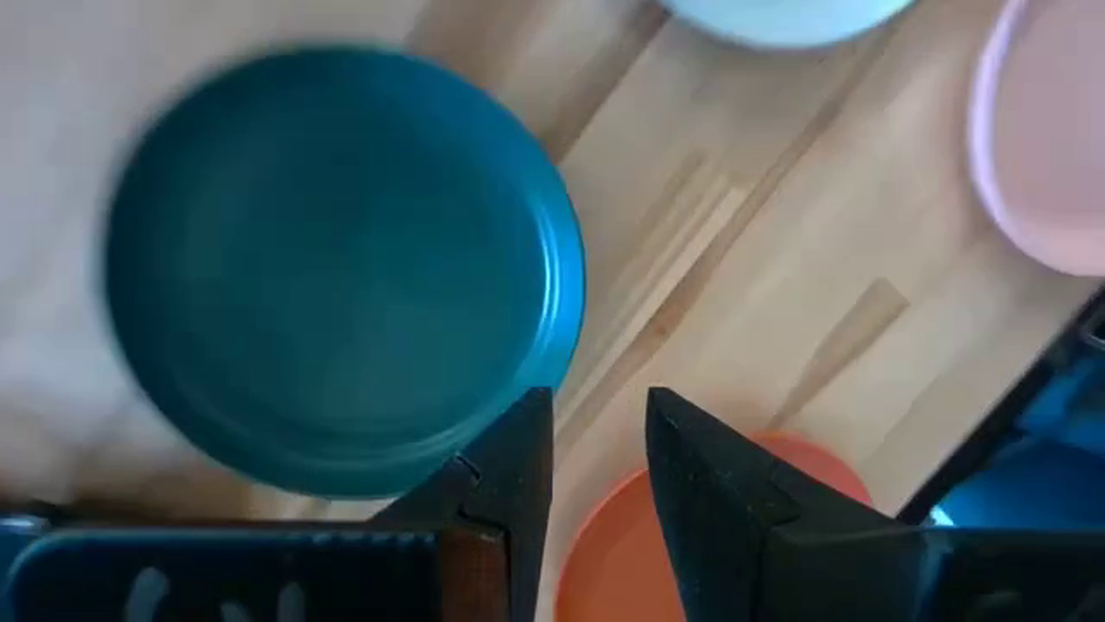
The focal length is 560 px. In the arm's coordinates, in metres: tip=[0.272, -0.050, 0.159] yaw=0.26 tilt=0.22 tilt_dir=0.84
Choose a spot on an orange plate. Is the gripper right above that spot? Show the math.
Orange plate: at (615, 579)
Spot straight below the gripper: (516, 277)
Gap right in the image ≈ 0.056 m
Gap up in the image ≈ -0.185 m
Image right, in the arm's axes = (cos(yaw), sin(yaw)) = (cos(0.26), sin(0.26)) = (0.966, 0.257)
Image up, in the arm's axes = (-sin(yaw), cos(yaw)) = (-0.257, 0.966)
Move = gap right * image right + gap up * image up = 0.056 * (0.966, 0.257) + (-0.185) * (-0.257, 0.966) = (0.102, -0.164) m
Target = tip + move = (0.272, -0.050) + (0.102, -0.164) = (0.374, -0.214) m
Distance to move = sqrt(0.102^2 + (-0.164)^2) = 0.193 m
Lined up (within 0.02 m)? 0.193 >= 0.02, so no
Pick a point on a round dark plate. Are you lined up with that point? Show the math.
Round dark plate: at (347, 247)
Spot straight below the gripper: (516, 277)
Gap right in the image ≈ -0.077 m
Gap up in the image ≈ 0.016 m
Image right, in the arm's axes = (cos(yaw), sin(yaw)) = (cos(0.26), sin(0.26)) = (0.966, 0.257)
Image up, in the arm's axes = (-sin(yaw), cos(yaw)) = (-0.257, 0.966)
Move = gap right * image right + gap up * image up = -0.077 * (0.966, 0.257) + 0.016 * (-0.257, 0.966) = (-0.078, -0.004) m
Target = tip + move = (0.272, -0.050) + (-0.078, -0.004) = (0.194, -0.054) m
Distance to move = sqrt((-0.078)^2 + (-0.004)^2) = 0.078 m
Lined up (within 0.02 m)? 0.078 >= 0.02, so no
